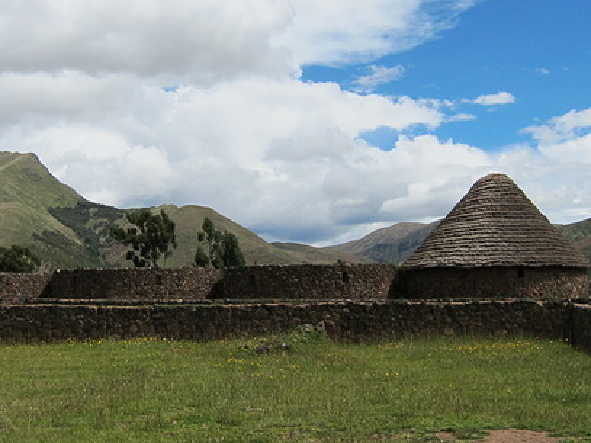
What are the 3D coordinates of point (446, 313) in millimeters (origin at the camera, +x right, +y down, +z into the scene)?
(3544, 2153, 19984)

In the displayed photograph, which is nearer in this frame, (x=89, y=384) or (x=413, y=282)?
(x=89, y=384)

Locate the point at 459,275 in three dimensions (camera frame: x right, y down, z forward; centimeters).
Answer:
(489, 161, 2536)

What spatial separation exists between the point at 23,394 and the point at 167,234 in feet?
178

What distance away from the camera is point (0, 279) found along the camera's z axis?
30621mm

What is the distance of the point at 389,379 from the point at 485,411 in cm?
311

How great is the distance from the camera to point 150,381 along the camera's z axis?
45.9 ft

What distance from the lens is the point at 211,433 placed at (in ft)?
32.1

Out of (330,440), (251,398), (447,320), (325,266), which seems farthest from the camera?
(325,266)

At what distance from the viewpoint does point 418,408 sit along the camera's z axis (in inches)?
429

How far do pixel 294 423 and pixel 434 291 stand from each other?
16.3 meters

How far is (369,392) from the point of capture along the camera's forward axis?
40.5 ft

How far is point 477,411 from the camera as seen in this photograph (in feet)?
35.2

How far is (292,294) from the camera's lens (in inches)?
1034

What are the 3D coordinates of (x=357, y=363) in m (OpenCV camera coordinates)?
(1.17, 2.69, 15.99)

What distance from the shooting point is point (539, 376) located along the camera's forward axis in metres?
13.9

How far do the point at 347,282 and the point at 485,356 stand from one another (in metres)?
10.1

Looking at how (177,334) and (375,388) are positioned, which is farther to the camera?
(177,334)

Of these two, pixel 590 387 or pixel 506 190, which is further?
pixel 506 190

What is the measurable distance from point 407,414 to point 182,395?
3.57 meters

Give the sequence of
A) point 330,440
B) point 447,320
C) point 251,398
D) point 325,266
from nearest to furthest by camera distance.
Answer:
point 330,440, point 251,398, point 447,320, point 325,266

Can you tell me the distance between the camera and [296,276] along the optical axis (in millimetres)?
26404

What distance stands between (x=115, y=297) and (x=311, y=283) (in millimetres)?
6787
